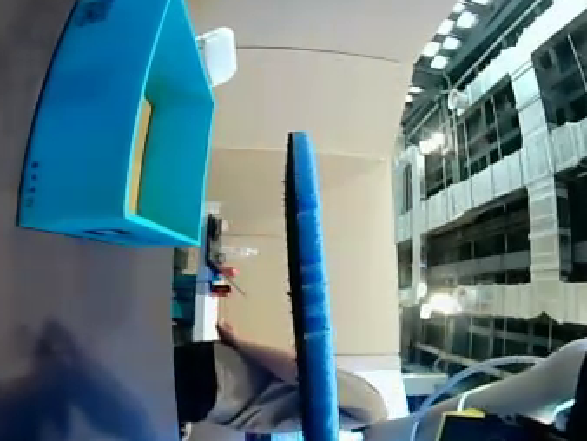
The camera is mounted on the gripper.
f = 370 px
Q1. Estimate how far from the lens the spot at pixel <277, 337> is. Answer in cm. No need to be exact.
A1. 228 centimetres

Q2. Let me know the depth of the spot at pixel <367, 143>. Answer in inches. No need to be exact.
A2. 108 inches

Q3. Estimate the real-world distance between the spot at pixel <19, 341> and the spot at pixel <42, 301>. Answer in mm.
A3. 65 millimetres

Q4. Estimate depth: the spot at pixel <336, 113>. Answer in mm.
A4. 2580 millimetres

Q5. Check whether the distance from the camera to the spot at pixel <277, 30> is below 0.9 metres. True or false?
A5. false

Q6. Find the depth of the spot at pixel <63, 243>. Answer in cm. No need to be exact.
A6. 42 centimetres

